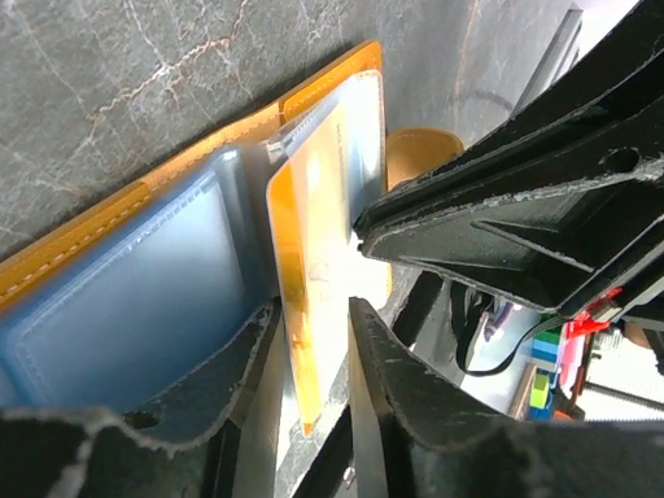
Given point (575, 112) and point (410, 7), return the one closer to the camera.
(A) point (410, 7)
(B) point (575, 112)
B
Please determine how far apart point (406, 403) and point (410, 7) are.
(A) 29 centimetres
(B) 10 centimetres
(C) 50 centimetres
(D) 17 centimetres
D
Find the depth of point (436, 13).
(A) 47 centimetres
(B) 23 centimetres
B
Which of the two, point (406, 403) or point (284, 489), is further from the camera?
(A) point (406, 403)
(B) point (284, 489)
B
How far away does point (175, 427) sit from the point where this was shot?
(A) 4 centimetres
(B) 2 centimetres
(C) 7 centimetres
C
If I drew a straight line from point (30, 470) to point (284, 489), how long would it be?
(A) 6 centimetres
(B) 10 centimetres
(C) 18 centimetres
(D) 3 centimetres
C
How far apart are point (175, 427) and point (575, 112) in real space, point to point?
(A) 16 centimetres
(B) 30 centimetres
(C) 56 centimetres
A
